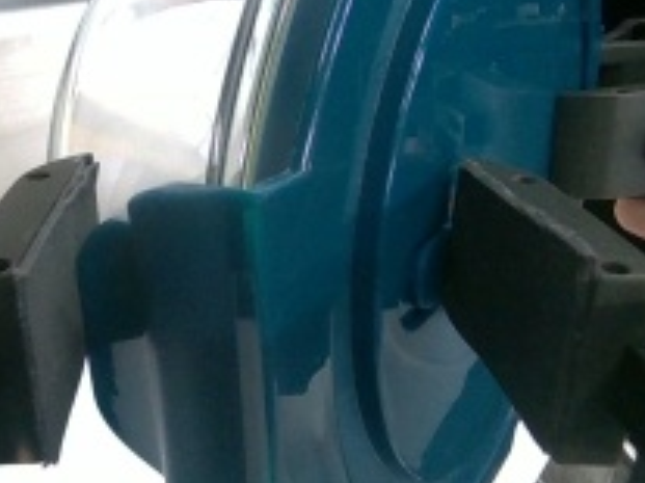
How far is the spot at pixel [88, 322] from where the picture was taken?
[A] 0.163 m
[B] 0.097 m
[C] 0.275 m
[B]
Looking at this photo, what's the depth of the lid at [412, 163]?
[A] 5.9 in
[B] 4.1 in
[B]
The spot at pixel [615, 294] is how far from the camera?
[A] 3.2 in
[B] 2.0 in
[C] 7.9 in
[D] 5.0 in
[A]
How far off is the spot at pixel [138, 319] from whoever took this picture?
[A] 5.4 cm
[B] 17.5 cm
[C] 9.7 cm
[C]
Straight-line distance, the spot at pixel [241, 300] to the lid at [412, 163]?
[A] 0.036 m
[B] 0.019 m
[A]
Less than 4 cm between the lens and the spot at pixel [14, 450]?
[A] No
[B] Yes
[A]
